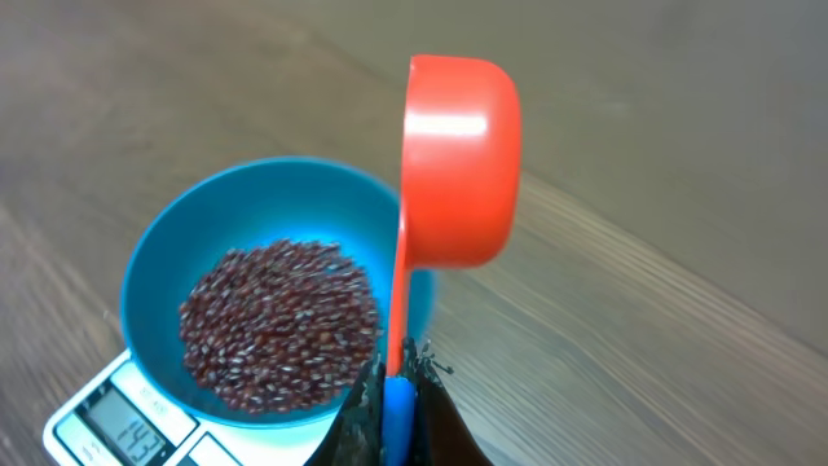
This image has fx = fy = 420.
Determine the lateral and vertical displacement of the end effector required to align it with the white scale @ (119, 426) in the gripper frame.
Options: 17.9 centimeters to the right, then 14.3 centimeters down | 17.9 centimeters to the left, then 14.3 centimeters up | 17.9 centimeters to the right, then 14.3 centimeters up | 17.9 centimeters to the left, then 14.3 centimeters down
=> 17.9 centimeters to the left, then 14.3 centimeters down
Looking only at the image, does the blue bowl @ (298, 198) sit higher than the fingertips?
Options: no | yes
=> yes
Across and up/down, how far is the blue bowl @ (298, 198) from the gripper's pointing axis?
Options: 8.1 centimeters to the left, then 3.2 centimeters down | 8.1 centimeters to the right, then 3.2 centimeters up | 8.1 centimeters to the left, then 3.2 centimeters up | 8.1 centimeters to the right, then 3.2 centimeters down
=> 8.1 centimeters to the left, then 3.2 centimeters down
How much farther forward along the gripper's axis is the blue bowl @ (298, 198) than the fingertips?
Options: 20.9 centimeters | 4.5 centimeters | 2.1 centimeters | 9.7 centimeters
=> 20.9 centimeters
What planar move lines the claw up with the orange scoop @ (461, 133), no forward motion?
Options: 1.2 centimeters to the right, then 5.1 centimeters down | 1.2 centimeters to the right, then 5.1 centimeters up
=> 1.2 centimeters to the right, then 5.1 centimeters up
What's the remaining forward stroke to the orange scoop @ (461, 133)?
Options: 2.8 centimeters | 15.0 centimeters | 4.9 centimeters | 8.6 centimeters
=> 2.8 centimeters
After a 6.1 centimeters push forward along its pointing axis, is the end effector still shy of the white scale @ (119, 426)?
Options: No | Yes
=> Yes
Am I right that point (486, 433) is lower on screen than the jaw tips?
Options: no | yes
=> yes
